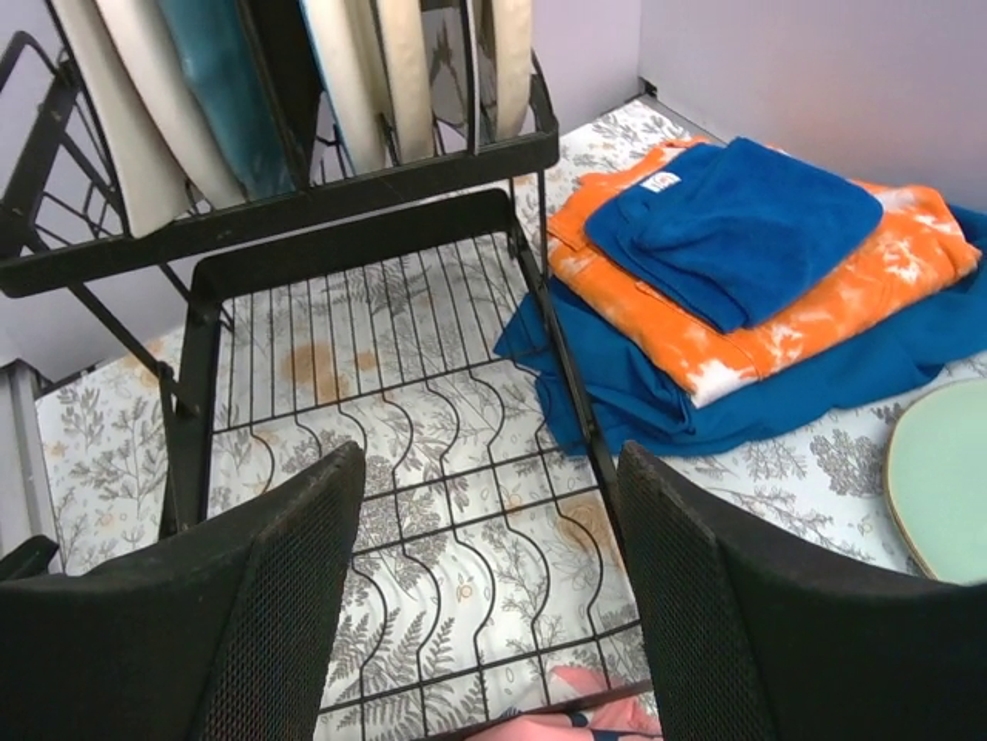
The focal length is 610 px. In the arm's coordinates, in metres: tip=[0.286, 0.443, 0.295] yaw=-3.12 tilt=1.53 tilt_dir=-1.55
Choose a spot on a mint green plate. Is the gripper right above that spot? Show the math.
Mint green plate: pixel (936, 451)
Spot straight below the gripper: (546, 683)
Error right in the image ≈ 0.270 m
Error up in the image ≈ 0.132 m
Image right, in the arm's axes = (cos(yaw), sin(yaw)) = (cos(-3.12), sin(-3.12)) = (-1.000, -0.022)
Image up, in the arm's axes = (-sin(yaw), cos(yaw)) = (0.022, -1.000)
Move = error right · image right + error up · image up = 0.270 · (-1.000, -0.022) + 0.132 · (0.022, -1.000) = (-0.267, -0.138) m
Goal = tip + move = (0.286, 0.443) + (-0.267, -0.138) = (0.019, 0.305) m
Length of the move = √((-0.267)² + (-0.138)²) = 0.301 m
Lined up (within 0.02 m)? 0.301 ≥ 0.02, so no
